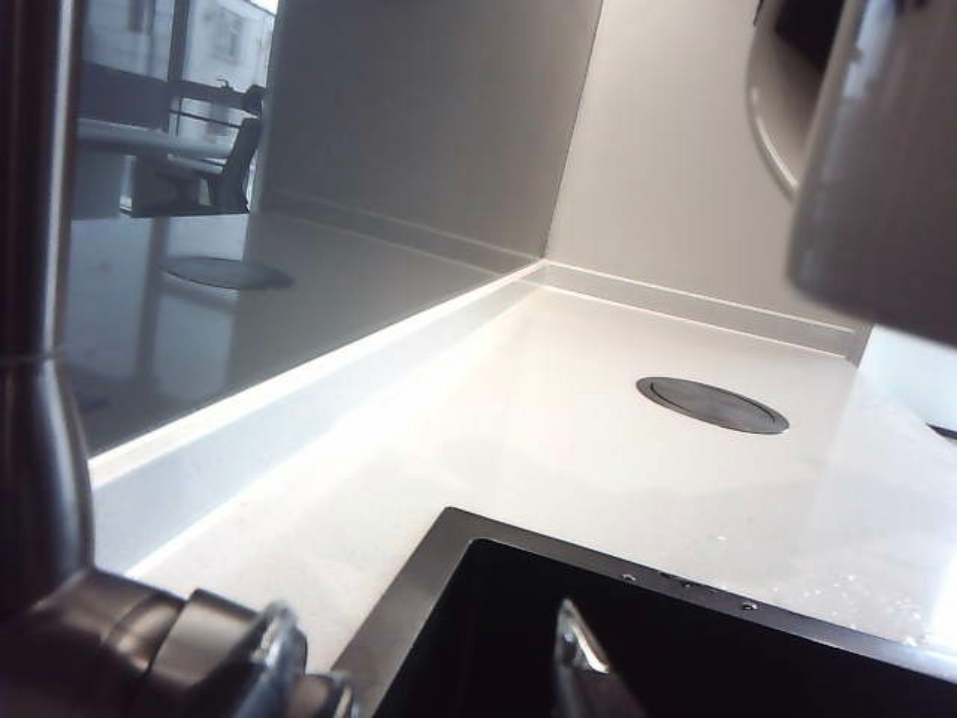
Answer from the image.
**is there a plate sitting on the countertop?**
No, there's no plate on the countertop.

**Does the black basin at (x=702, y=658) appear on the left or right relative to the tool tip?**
right

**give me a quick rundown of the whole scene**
A pale countertop runs into a corner, with a dark sink set into it at the bottom and a round grey fitting flush with the surface. A glossy panel on the left reflects a desk, an office chair and a window. Dark metallic parts show along the left edge, and there are a few water droplets near the sink rim.

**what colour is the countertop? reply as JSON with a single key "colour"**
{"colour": "white"}

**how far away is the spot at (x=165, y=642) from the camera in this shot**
146 mm

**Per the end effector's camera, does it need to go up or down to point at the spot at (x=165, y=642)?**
down

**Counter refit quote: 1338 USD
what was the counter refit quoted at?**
1338 USD

